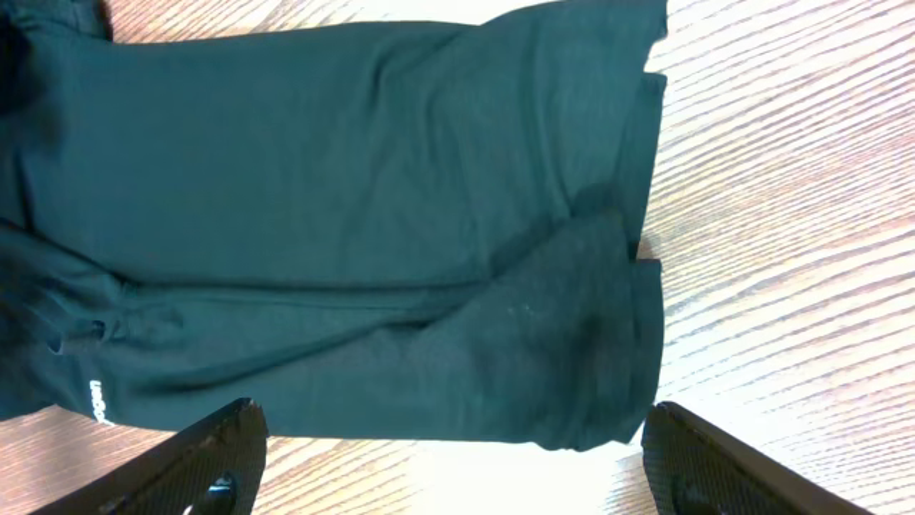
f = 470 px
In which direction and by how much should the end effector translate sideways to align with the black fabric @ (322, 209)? Left 9.4 centimetres
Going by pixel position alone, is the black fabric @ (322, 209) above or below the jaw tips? Above
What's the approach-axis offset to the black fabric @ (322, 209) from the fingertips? 23.8 centimetres
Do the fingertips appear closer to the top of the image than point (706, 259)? No
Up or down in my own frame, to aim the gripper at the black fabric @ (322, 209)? Down
